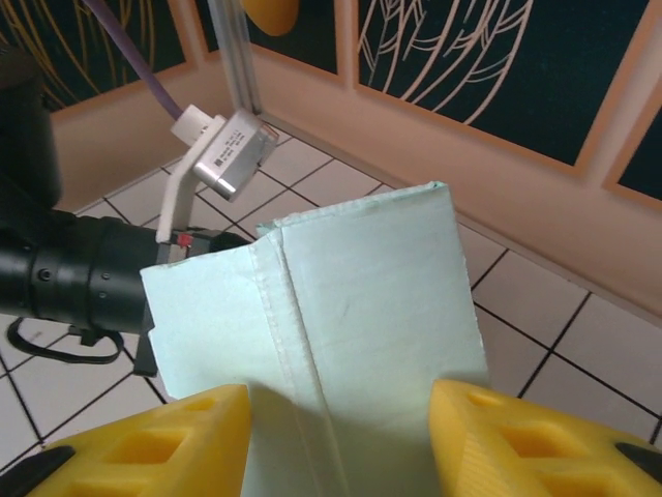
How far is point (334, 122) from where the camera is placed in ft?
2.19

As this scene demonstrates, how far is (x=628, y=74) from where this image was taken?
1.145 ft

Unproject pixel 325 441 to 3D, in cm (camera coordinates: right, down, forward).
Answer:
(-0.1, 4.2, 9.1)

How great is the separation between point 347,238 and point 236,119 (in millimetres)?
139

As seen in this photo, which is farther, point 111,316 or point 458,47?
point 458,47

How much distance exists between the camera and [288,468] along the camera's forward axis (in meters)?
0.09

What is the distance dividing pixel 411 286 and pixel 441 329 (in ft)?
0.04

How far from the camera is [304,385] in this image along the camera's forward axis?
8.9cm

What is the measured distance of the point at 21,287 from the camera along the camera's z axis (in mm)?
183

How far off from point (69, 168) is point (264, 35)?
0.38 metres

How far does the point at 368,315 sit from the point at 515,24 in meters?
0.42

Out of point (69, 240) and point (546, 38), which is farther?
point (546, 38)

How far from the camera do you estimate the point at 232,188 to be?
0.659 ft

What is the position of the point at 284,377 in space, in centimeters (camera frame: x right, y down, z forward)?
(-1.0, 2.7, 9.0)

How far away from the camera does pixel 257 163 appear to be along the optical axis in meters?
0.20

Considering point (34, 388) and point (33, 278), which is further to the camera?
point (34, 388)

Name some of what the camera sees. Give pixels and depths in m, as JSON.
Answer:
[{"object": "box", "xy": [362, 312], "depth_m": 0.089}]

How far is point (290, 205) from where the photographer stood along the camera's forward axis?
0.58m
